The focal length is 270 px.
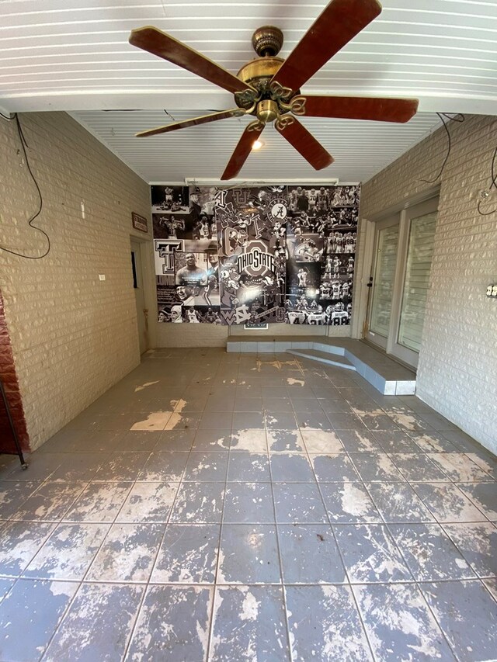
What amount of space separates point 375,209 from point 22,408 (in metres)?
5.17

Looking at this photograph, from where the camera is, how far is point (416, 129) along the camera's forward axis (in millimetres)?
3008

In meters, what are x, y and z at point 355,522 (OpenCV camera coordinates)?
(0.66, 1.18, 1.65)

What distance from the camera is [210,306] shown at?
530cm

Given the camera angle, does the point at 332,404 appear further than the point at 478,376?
Yes

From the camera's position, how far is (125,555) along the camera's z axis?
146 cm

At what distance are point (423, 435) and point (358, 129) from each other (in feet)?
10.8

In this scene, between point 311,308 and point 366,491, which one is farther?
point 311,308

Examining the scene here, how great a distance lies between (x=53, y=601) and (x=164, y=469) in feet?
2.91

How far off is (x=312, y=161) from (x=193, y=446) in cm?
265

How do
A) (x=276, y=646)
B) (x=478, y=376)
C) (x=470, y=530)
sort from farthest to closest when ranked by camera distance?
(x=478, y=376), (x=470, y=530), (x=276, y=646)

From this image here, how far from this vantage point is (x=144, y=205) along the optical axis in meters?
4.70

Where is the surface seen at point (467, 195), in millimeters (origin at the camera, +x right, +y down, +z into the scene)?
(2074, -1285, 2549)

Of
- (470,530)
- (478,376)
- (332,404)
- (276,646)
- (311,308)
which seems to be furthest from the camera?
(311,308)

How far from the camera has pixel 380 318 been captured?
4.66 m

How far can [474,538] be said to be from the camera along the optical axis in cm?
156

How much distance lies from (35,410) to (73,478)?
74 centimetres

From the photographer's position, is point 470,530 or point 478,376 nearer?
point 470,530

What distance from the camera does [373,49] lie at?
1557mm

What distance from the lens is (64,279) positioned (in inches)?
106

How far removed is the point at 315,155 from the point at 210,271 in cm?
329

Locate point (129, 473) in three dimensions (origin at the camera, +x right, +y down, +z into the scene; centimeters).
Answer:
(-91, 109, 205)

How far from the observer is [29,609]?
124 centimetres
